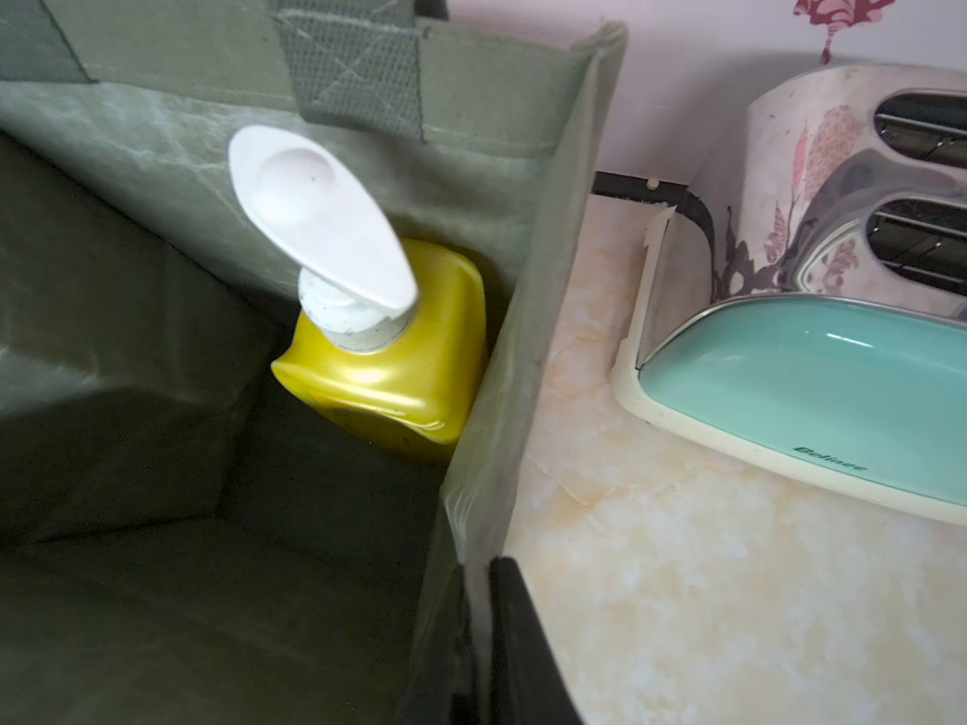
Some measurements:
Question: The yellow pump bottle seen at (x=389, y=370) — left of the gripper or not?
A) No
B) Yes
Answer: B) Yes

Question: What's the approach distance from the fingertips to the yellow pump bottle seen at (x=389, y=370)?
A) 38 mm
B) 75 mm
Answer: B) 75 mm

Question: Tell me whether the yellow pump bottle seen at (x=389, y=370) is above or below the gripper axis in the wrist view, and how far. (Unit: millimetres) A rough figure will do.
Answer: 8 mm up.

